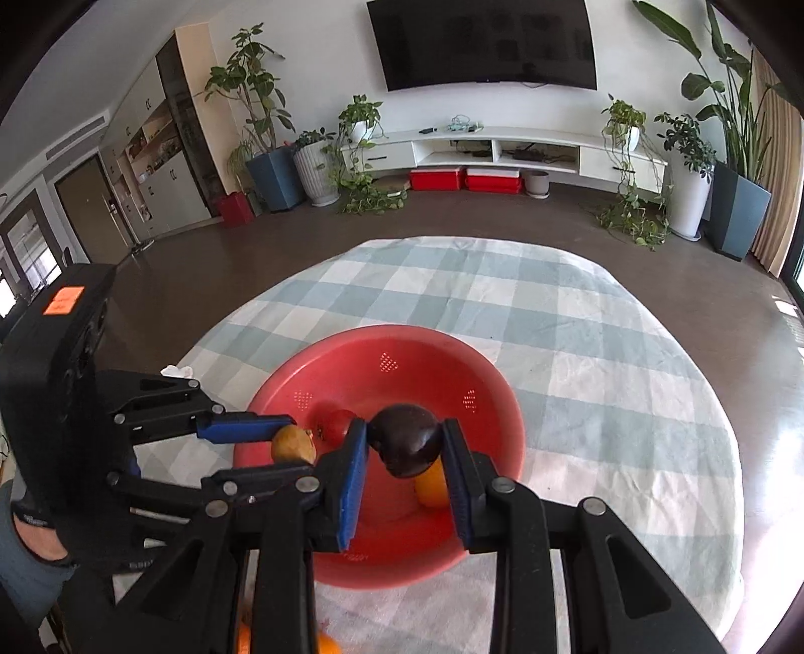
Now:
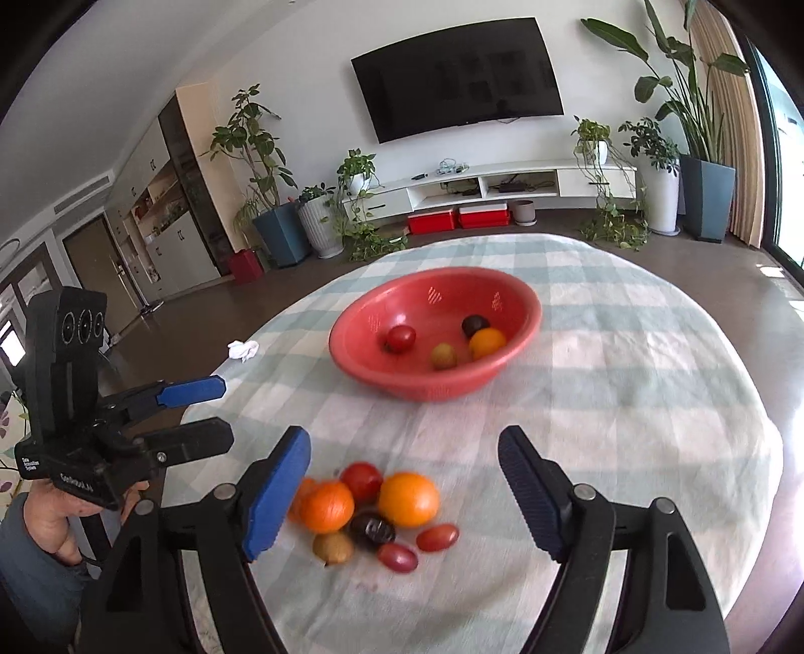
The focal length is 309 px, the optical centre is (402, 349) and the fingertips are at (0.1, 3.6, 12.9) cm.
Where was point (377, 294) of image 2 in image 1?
[308, 357]
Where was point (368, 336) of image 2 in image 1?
[296, 415]
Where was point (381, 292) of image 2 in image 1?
[314, 354]
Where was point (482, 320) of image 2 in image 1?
[439, 436]
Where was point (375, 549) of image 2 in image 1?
out of view
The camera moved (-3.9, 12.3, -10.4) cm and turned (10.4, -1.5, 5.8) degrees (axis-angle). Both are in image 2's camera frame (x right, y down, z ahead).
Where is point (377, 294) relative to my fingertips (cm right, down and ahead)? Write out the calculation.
In image 1: (308, 357)
Lens distortion: small
Without the rotation = (308, 357) rotated by (-10.4, 1.5, -5.8) degrees = (319, 423)
Shift in y = 423 - 294 = 129 px
Pixels from centre = 423 - 349 = 74 px
Depth = (focal length × move down - pixels from centre × move ahead) / shift = (309 × 12.3 - 74 × (-10.4)) / 129 = (3800.7 - (-769.6)) / 129 = 4570.3 / 129 = 35.4 cm
Right of the camera ≈ -3.0 cm
Down from the camera ≈ -6.4 cm
Offset = (right, down, depth) - fingertips = (-3.0, -6.4, 35.4) - (0.1, 3.6, 12.9) = (-3.1, -10.0, 22.5) cm
Is that point where the fingertips would close? no
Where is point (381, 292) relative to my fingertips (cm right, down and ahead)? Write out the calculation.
In image 1: (314, 354)
Lens distortion: small
Without the rotation = (314, 354) rotated by (-10.4, 1.5, -5.8) degrees = (325, 419)
Shift in y = 419 - 292 = 127 px
Pixels from centre = 419 - 349 = 70 px
Depth = (focal length × move down - pixels from centre × move ahead) / shift = (309 × 12.3 - 70 × (-10.4)) / 127 = (3800.7 - (-728)) / 127 = 4528.7 / 127 = 35.7 cm
Right of the camera ≈ -2.6 cm
Down from the camera ≈ -6.7 cm
Offset = (right, down, depth) - fingertips = (-2.6, -6.7, 35.7) - (0.1, 3.6, 12.9) = (-2.7, -10.3, 22.8) cm
Is that point where the fingertips would close? no
